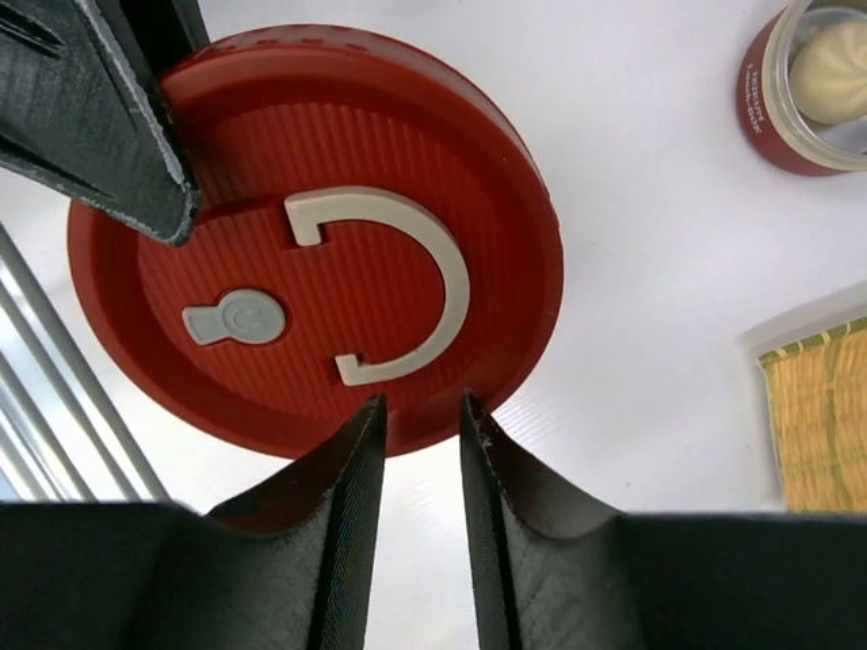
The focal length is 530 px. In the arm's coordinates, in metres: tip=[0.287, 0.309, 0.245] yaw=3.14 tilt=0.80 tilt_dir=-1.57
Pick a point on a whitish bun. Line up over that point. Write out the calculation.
Whitish bun: pixel (827, 75)
Spot straight below the gripper: (420, 399)
Gap right in the image ≈ 0.241 m
Gap up in the image ≈ 0.161 m
Image right, in the arm's axes = (cos(yaw), sin(yaw)) = (cos(3.14), sin(3.14)) = (-1.000, 0.002)
Image up, in the arm's axes = (-sin(yaw), cos(yaw)) = (-0.002, -1.000)
Move = gap right · image right + gap up · image up = 0.241 · (-1.000, 0.002) + 0.161 · (-0.002, -1.000) = (-0.241, -0.161) m
Target = tip + move = (0.287, 0.309) + (-0.241, -0.161) = (0.046, 0.148) m
Length of the move = √((-0.241)² + (-0.161)²) = 0.290 m
Lined up to begin with (within 0.02 m)? 0.290 ≥ 0.02, so no
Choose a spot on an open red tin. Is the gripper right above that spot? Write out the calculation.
Open red tin: pixel (766, 103)
Spot straight below the gripper: (420, 399)
Gap right in the image ≈ 0.206 m
Gap up in the image ≈ 0.144 m
Image right, in the arm's axes = (cos(yaw), sin(yaw)) = (cos(3.14), sin(3.14)) = (-1.000, 0.002)
Image up, in the arm's axes = (-sin(yaw), cos(yaw)) = (-0.002, -1.000)
Move = gap right · image right + gap up · image up = 0.206 · (-1.000, 0.002) + 0.144 · (-0.002, -1.000) = (-0.206, -0.144) m
Target = tip + move = (0.287, 0.309) + (-0.206, -0.144) = (0.081, 0.165) m
Length of the move = √((-0.206)² + (-0.144)²) = 0.251 m
Lined up (within 0.02 m)? 0.251 ≥ 0.02, so no
